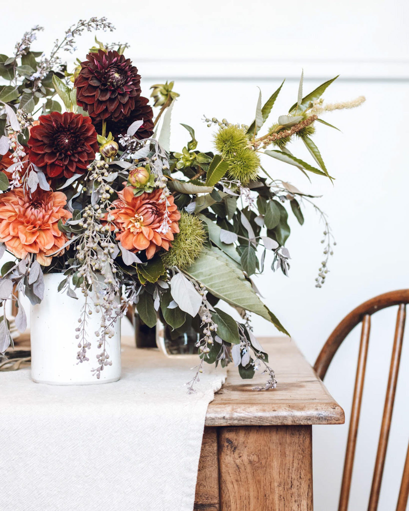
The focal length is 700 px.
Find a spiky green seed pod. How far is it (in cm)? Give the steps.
Location: (186, 242)
Edge pixels: (176, 265), (197, 216)
Size in pixels = sqrt((197 - 176)**2 + (265 - 216)**2) = 53 px
Actual size ~ 7.8 cm
Depth = focal length * actual size / size in pixels = 700 * 7.8 / 53 = 103.0 cm
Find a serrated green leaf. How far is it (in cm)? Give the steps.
Location: (229, 284)
Edge pixels: (197, 259), (288, 333)
Size in pixels = sqrt((288 - 197)**2 + (333 - 259)**2) = 117 px
Actual size ~ 17.0 cm
Depth = focal length * actual size / size in pixels = 700 * 17.0 / 117 = 101.7 cm
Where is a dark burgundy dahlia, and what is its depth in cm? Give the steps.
Location: (107, 86)
Edge pixels: (101, 49), (112, 120)
Size in pixels = sqrt((112 - 101)**2 + (120 - 49)**2) = 72 px
Actual size ~ 10.3 cm
Depth = focal length * actual size / size in pixels = 700 * 10.3 / 72 = 100.1 cm
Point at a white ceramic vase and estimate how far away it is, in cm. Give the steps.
Location: (64, 339)
Edge pixels: (44, 275), (91, 382)
Size in pixels = sqrt((91 - 44)**2 + (382 - 275)**2) = 117 px
Actual size ~ 17.6 cm
Depth = focal length * actual size / size in pixels = 700 * 17.6 / 117 = 105.3 cm
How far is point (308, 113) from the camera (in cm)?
105.4
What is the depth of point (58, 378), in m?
1.06
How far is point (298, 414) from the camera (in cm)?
92.8
